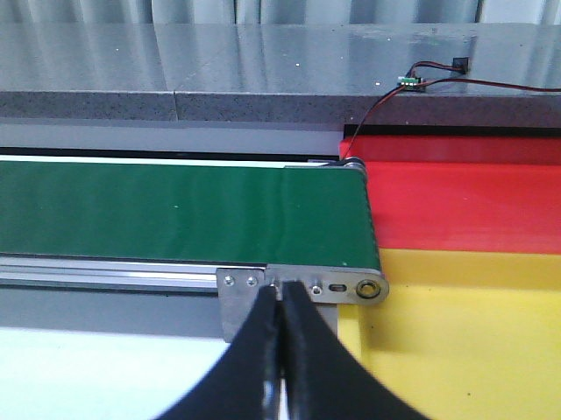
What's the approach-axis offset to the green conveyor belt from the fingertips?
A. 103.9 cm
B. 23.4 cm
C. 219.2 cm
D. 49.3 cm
B. 23.4 cm
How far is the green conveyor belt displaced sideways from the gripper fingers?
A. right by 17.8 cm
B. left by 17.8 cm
B. left by 17.8 cm
